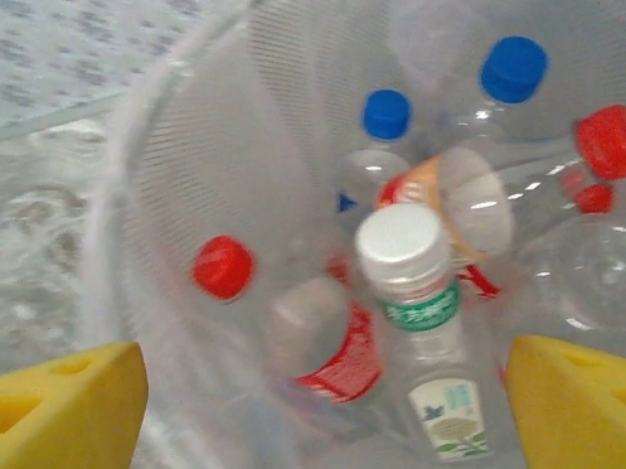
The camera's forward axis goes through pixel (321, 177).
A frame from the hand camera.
Compute the offset of the blue-capped bottle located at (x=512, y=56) from the fingertips (where they meet when closed) in the camera frame, x right, y up, z backward, in mm.
Answer: (96, 97, -155)
